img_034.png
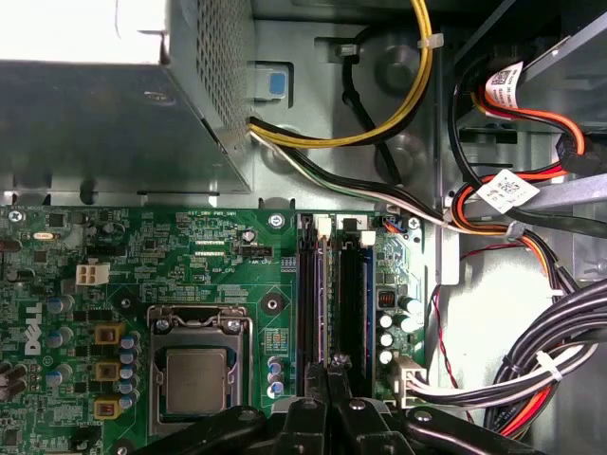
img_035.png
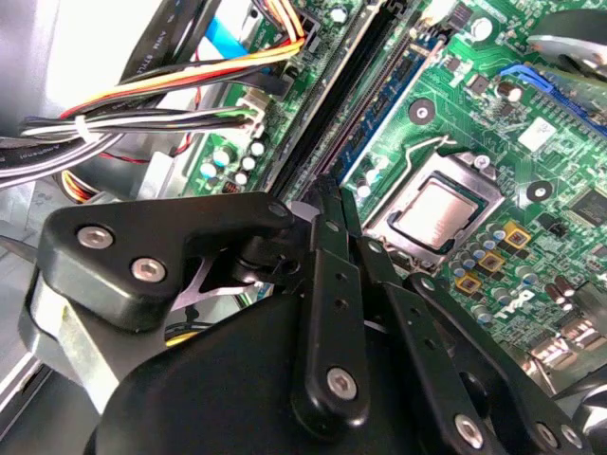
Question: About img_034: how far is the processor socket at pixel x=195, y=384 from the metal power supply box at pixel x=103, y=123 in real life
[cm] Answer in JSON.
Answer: {"estimate_cm": 14.4}

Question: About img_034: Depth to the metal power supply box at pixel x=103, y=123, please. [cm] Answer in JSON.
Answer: {"estimate_cm": 8.5}

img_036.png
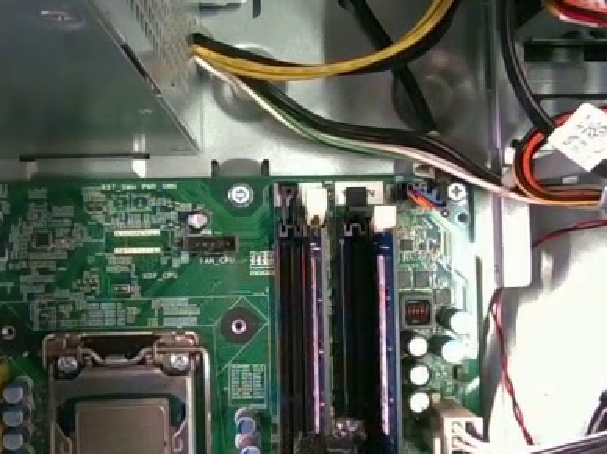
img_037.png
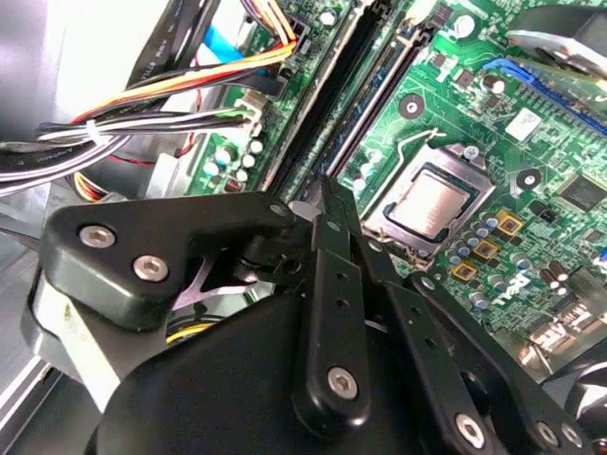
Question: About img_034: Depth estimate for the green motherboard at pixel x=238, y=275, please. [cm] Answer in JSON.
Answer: {"estimate_cm": 19.6}

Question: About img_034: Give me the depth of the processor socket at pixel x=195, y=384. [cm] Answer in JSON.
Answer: {"estimate_cm": 18.7}

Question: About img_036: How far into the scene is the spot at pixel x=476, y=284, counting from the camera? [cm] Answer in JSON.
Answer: {"estimate_cm": 22.1}

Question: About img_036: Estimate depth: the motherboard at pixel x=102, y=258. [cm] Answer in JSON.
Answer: {"estimate_cm": 20.3}

